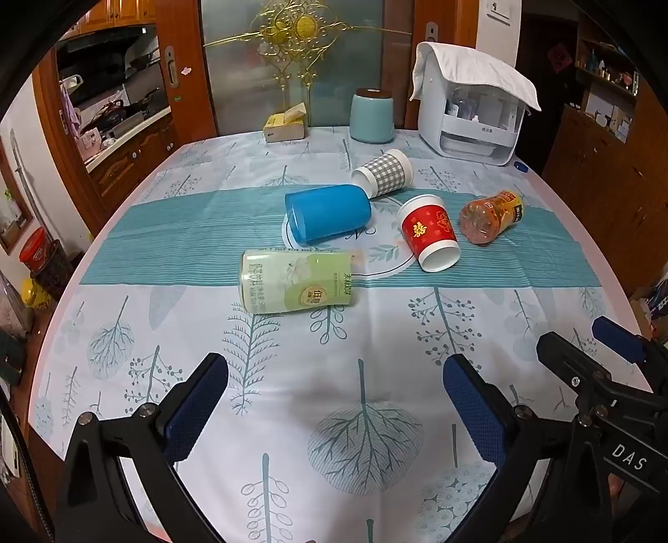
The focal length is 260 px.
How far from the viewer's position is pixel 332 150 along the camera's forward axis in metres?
0.531

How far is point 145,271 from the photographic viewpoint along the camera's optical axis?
309 millimetres

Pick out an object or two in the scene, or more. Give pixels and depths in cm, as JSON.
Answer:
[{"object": "grey checked paper cup", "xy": [384, 172], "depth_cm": 36.6}, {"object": "teal canister", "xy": [373, 116], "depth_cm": 50.7}, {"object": "blue plastic cup", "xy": [328, 213], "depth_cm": 30.3}, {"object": "red paper cup", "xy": [430, 236], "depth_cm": 27.4}, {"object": "orange juice bottle", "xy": [493, 215], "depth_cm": 29.6}, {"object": "green bottle", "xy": [294, 286], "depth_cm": 22.9}]

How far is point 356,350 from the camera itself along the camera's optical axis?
24.3 cm

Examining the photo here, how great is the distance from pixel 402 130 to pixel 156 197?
68.3 centimetres

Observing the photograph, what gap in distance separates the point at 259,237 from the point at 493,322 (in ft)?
1.063

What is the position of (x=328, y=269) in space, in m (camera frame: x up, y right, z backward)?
(0.013, -0.003, -0.235)

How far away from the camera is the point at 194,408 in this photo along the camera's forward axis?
78mm

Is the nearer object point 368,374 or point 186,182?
point 368,374

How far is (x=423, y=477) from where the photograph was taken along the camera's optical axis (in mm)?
164

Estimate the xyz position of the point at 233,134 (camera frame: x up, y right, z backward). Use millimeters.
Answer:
(478, -318, -682)

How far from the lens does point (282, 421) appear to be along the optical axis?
0.199m

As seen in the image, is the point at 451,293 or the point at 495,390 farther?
the point at 451,293

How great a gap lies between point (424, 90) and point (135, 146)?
1.615 metres

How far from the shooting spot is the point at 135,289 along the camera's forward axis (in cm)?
28.8

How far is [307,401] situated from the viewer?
21.2cm

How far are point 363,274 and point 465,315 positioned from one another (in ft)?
0.431

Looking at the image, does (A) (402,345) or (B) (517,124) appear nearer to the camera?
(A) (402,345)
